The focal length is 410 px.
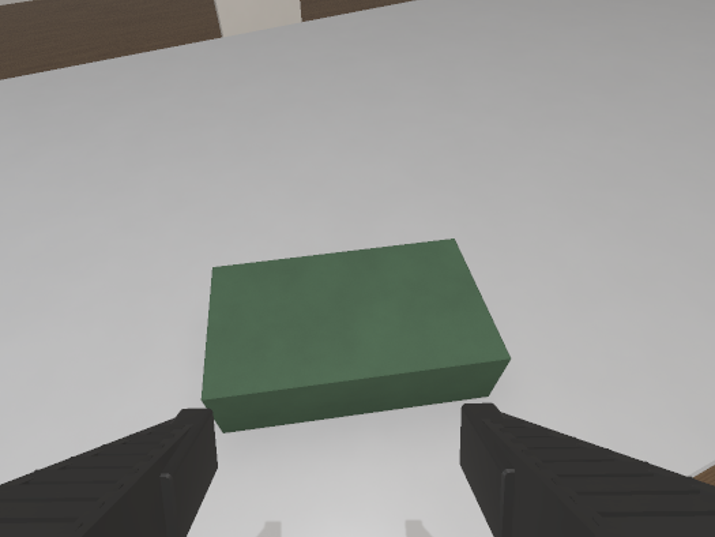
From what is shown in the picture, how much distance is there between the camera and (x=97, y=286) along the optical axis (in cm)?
35.1

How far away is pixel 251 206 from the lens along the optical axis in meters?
0.428

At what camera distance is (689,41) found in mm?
712

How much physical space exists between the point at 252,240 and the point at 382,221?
131mm

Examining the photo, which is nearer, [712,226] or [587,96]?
[712,226]

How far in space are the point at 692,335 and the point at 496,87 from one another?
422mm

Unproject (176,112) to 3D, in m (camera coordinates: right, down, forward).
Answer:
(-0.260, -0.221, 0.566)

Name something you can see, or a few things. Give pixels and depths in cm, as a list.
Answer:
- box (346, 335): 25.8 cm

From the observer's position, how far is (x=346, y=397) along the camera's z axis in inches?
10.02

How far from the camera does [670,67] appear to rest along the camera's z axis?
64.8 cm

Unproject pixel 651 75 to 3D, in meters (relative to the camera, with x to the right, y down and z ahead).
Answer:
(0.422, -0.277, 0.630)

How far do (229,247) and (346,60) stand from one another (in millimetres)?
446

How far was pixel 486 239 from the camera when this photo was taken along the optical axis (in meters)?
0.398

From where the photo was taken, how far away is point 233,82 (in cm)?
62.9

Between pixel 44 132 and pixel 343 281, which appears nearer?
pixel 343 281

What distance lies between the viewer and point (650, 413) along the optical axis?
28.6cm

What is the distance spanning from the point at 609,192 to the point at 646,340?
185 mm

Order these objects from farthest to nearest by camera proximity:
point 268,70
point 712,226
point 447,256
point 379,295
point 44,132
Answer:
point 268,70 → point 44,132 → point 712,226 → point 447,256 → point 379,295
